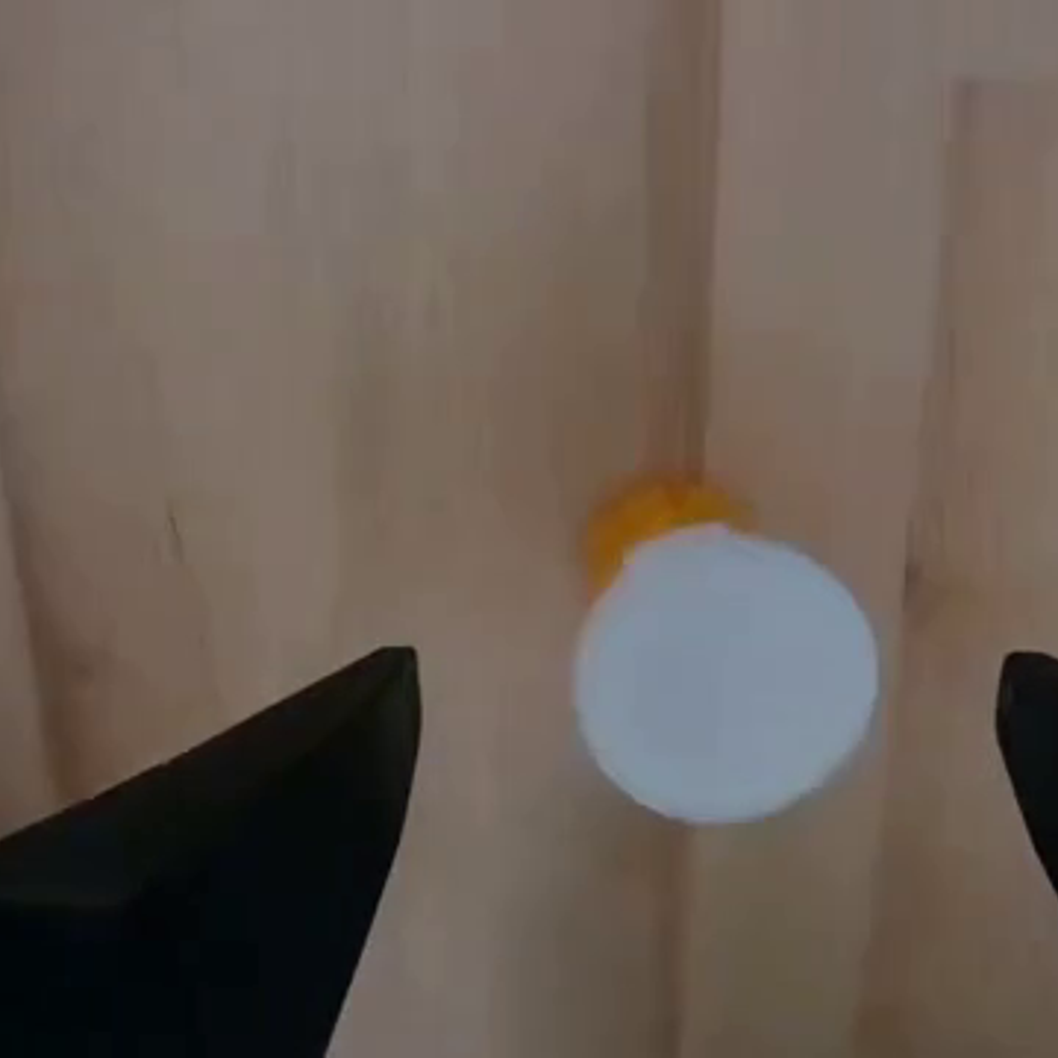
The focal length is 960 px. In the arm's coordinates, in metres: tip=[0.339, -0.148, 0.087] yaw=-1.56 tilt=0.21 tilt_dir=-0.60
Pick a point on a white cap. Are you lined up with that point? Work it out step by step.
White cap: at (727, 674)
Going straight down, the gripper lands at: (687, 633)
Gap right in the picture ≈ 0.006 m
Gap up in the picture ≈ -0.006 m
Picture right, in the arm's axes = (cos(yaw), sin(yaw)) = (cos(-1.56), sin(-1.56)) = (0.011, -1.000)
Picture up, in the arm's axes = (-sin(yaw), cos(yaw)) = (1.000, 0.011)
Move = gap right · picture right + gap up · picture up = 0.006 · (0.011, -1.000) + (-0.006) · (1.000, 0.011) = (-0.006, -0.006) m
New position = tip + move = (0.339, -0.148) + (-0.006, -0.006) = (0.333, -0.154) m
Distance to move = √((-0.006)² + (-0.006)²) = 0.008 m
Lined up (within 0.02 m)? 0.008 < 0.02, so yes
